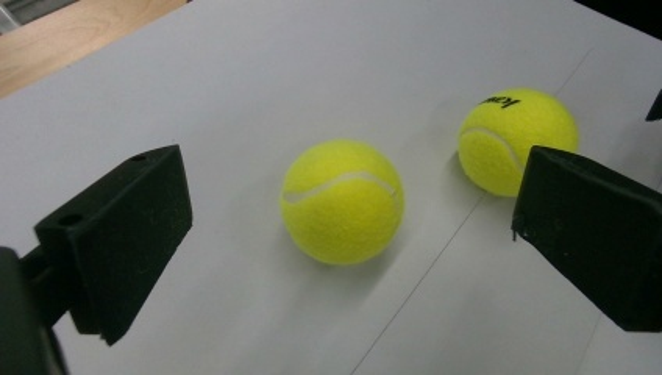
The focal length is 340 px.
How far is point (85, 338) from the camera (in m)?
0.173
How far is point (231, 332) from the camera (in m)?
0.180
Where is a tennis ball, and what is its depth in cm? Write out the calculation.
Pixel: (341, 192)
Opposite edges: (341, 139), (341, 263)
Span in pixels = 263 - 139 = 124 px
Real span ≈ 6.1 cm
Distance = focal length × real span / span in pixels = 340 × 6.1 / 124 = 16.7 cm
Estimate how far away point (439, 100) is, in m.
0.271
